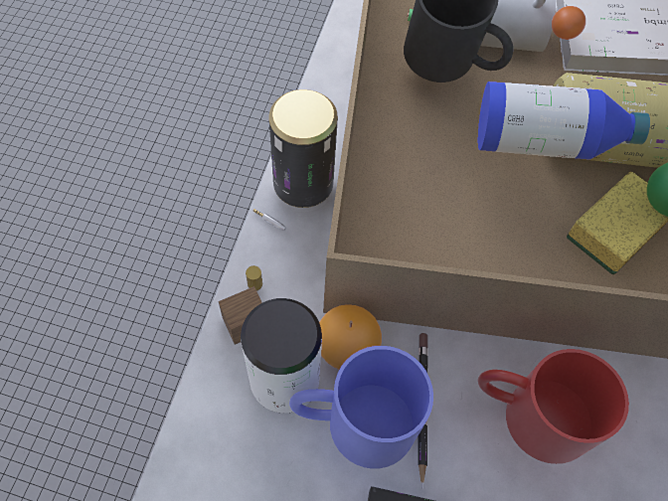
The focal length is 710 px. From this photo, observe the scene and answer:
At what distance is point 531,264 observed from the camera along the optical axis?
0.744 m

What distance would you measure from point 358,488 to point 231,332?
18.2cm

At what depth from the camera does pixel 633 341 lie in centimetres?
68.0

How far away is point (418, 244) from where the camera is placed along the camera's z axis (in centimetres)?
75.1

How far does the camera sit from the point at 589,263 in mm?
748

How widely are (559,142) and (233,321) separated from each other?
35.0 centimetres

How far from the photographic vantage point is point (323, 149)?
0.683m

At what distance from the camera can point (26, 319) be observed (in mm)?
1426

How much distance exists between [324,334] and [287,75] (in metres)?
1.221

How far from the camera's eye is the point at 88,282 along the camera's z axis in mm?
1471

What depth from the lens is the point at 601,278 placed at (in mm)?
740

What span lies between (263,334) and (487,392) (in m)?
0.220

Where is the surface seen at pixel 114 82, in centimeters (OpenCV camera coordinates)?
(-54.1, -41.6, 172.8)

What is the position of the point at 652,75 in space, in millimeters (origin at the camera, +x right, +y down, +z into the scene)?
(378, -209, 871)

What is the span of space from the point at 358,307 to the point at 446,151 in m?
0.241

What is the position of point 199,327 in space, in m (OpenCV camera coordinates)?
(-0.274, 0.157, 1.434)

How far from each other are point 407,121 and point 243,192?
81.7 centimetres

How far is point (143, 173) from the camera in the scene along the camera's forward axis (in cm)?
160.4

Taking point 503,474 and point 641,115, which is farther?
point 641,115
